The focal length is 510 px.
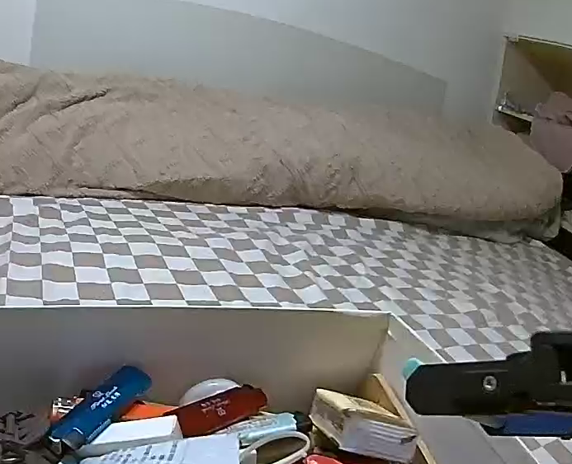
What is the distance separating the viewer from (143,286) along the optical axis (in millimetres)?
565

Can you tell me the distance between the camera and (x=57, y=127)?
841 mm

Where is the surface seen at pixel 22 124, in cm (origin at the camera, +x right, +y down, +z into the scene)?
(-45.2, -21.5, 81.5)

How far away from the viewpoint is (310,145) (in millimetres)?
1018

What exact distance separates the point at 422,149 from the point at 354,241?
14.97 inches

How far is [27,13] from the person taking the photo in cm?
97.5

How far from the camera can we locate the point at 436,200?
1128mm

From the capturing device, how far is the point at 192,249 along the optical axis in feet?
2.315

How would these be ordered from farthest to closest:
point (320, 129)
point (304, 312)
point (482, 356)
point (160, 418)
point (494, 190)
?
1. point (494, 190)
2. point (320, 129)
3. point (482, 356)
4. point (304, 312)
5. point (160, 418)

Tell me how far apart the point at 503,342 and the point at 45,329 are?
64.3 cm

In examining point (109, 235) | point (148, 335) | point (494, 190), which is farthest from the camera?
point (494, 190)

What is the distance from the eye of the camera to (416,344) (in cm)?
35.9

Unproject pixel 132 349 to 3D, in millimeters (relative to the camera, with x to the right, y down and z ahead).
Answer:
(-96, 74, 303)

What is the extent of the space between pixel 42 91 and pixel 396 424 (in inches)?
34.26

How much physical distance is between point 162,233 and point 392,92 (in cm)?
97.7

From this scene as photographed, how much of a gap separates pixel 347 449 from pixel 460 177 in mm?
995

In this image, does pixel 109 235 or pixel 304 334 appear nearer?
pixel 304 334

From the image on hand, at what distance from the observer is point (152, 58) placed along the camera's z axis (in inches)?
44.81

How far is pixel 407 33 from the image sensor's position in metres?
1.417

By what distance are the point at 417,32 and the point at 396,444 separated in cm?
139.5

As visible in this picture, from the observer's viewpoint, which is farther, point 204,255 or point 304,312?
point 204,255

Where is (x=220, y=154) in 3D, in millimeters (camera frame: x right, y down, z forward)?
(-117, -147, 951)

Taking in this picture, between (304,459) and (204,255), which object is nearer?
(304,459)
